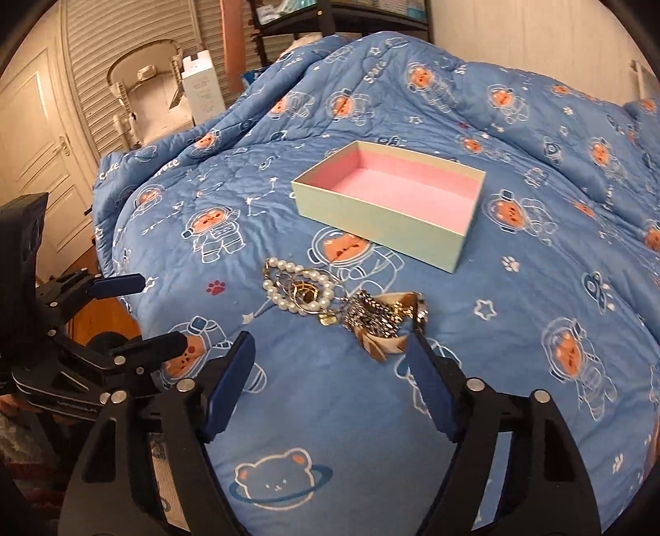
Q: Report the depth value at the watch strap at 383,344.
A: Roughly 6.6 inches from the viewpoint.
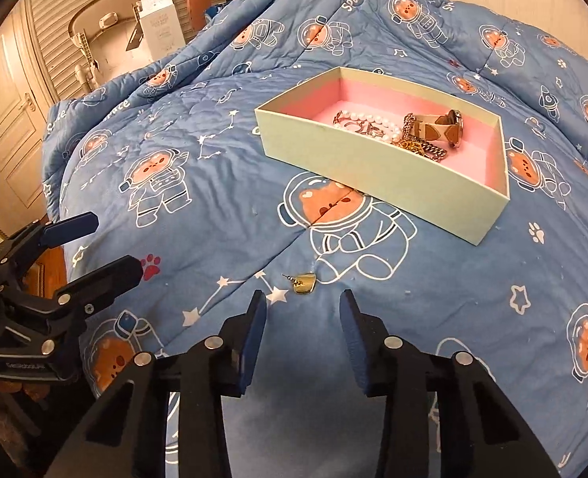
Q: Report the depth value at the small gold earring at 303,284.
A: Roughly 5.3 inches from the viewpoint.
